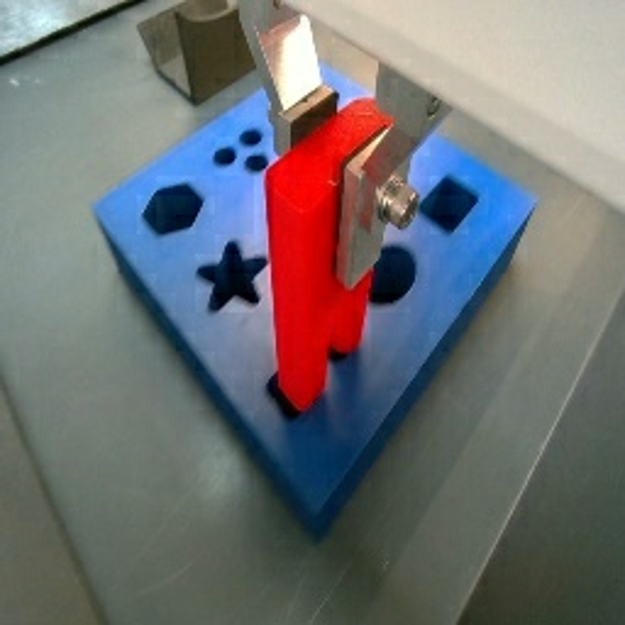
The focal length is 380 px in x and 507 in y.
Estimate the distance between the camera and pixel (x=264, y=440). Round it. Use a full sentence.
Seen from the camera, pixel (x=264, y=440) lies at a depth of 19 cm.

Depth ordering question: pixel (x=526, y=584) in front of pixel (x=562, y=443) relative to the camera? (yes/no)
Yes.

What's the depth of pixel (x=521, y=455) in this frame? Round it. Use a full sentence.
The distance from the camera to pixel (x=521, y=455) comes out to 24 cm.

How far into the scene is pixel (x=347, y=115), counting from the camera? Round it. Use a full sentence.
The estimated depth of pixel (x=347, y=115) from the camera is 14 cm.

